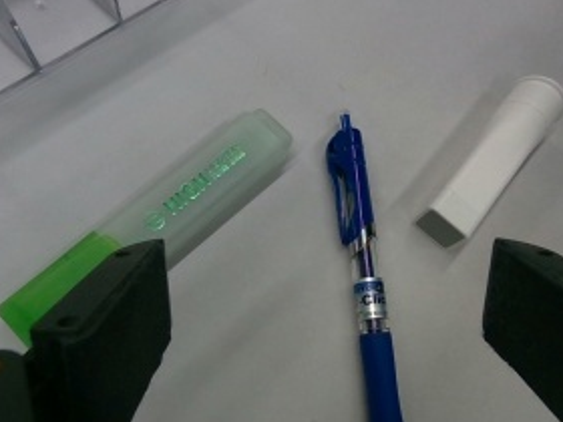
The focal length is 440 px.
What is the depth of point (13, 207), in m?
0.161
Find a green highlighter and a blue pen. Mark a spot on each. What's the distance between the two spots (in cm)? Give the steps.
Green highlighter: pixel (181, 207), depth ≈ 15.8 cm
Blue pen: pixel (344, 151), depth ≈ 18.2 cm
Difference across the image ≈ 6.7 cm
Depth difference = 18.2 - 15.8 = 2.4 cm
Straight-line distance = sqrt(difference across the image^2 + depth difference^2) = sqrt(6.7^2 + 2.4^2) = 7.1 cm
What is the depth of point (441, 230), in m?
0.175
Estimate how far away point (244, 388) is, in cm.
15.4
